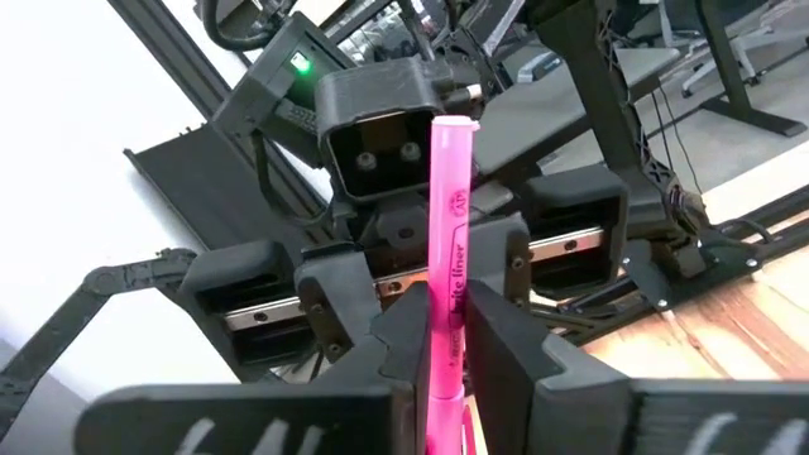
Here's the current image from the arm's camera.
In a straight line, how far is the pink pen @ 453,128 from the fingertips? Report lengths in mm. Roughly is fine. 44
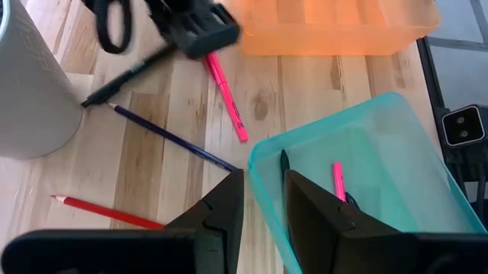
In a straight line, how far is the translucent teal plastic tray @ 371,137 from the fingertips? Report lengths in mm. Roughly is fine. 261
